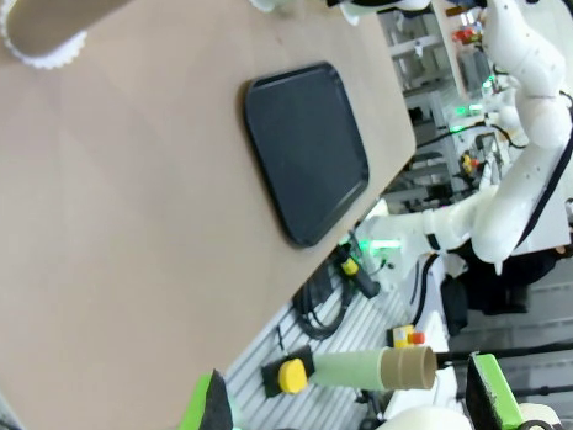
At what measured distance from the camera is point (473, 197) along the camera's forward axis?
109.1 centimetres

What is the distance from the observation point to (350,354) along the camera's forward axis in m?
0.858

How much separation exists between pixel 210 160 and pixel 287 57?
288 millimetres

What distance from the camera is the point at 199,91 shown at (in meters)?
0.538

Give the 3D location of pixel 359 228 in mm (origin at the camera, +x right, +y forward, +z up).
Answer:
(193, 1184, -36)

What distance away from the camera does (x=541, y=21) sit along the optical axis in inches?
171.49

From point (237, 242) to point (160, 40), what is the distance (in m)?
0.264

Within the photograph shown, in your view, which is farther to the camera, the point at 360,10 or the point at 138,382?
the point at 360,10

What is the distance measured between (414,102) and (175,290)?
2.452 metres

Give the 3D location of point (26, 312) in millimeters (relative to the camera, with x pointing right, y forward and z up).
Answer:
(-218, 325, -80)

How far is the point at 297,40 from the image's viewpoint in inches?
29.89

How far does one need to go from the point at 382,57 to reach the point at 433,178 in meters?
1.788

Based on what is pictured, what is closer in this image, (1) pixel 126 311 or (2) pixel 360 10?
(1) pixel 126 311

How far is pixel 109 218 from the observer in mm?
411

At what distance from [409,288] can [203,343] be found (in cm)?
105.5

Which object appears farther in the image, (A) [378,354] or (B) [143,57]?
(A) [378,354]

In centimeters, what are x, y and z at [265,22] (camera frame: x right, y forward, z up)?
(-3.8, 68.2, 31.0)

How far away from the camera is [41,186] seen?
35.3cm

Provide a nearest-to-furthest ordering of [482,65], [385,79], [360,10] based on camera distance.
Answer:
1. [360,10]
2. [385,79]
3. [482,65]

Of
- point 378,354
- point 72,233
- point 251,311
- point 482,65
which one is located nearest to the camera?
point 72,233

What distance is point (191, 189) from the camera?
50.7 cm

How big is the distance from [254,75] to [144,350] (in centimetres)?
41.5

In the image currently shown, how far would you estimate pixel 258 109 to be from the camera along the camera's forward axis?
63.1 centimetres
